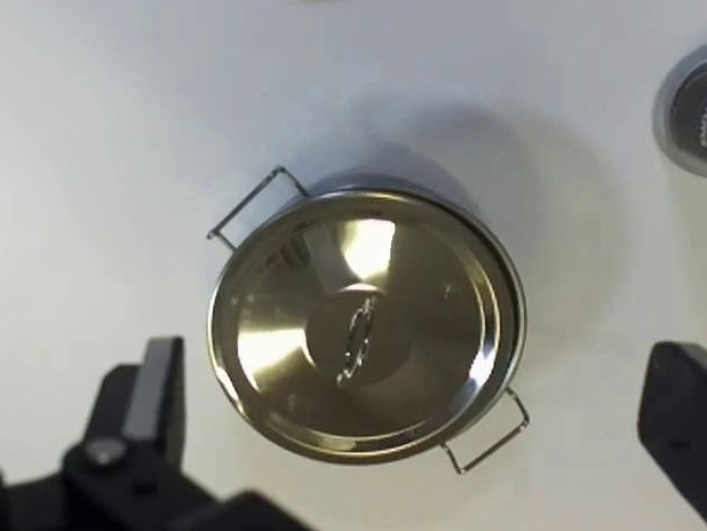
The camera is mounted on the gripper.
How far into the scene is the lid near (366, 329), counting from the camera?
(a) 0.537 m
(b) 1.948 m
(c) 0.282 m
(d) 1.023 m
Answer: c
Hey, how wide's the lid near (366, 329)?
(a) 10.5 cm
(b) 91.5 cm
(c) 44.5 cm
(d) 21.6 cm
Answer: a
